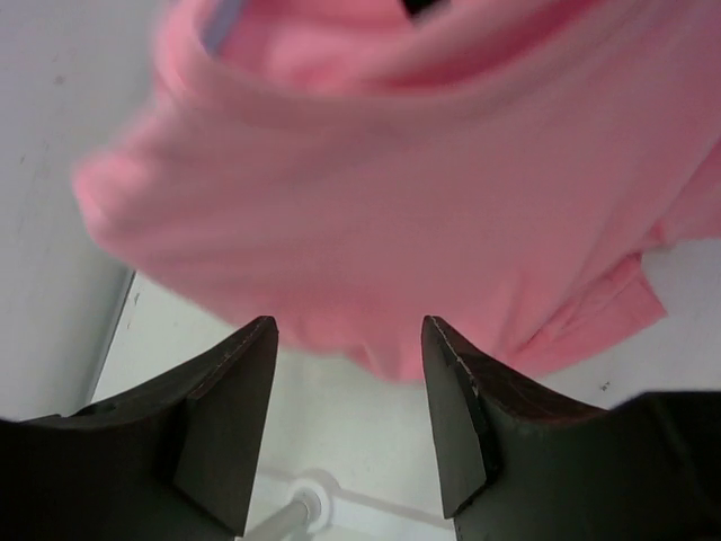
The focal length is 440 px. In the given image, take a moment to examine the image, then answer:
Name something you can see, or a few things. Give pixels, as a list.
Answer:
- t-shirt (428, 192)

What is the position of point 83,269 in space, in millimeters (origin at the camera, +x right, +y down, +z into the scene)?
(-381, -1, 605)

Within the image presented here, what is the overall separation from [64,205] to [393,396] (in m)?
0.471

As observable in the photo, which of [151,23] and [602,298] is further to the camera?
[151,23]

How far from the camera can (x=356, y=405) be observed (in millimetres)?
476

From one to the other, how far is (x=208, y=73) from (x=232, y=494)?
12.8cm

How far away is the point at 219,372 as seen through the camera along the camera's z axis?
0.096 m

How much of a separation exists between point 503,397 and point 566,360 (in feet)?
1.172

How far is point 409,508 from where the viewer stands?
44.2 cm

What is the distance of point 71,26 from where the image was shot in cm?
50.2

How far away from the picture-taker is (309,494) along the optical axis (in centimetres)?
45.7

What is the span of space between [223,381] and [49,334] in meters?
0.634

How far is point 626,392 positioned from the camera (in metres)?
0.385

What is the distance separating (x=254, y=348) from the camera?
0.124 meters

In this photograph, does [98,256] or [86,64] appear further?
[98,256]

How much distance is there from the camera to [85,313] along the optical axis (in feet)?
2.057

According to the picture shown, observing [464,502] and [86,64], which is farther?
[86,64]

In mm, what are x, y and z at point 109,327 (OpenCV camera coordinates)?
(-362, 82, 634)
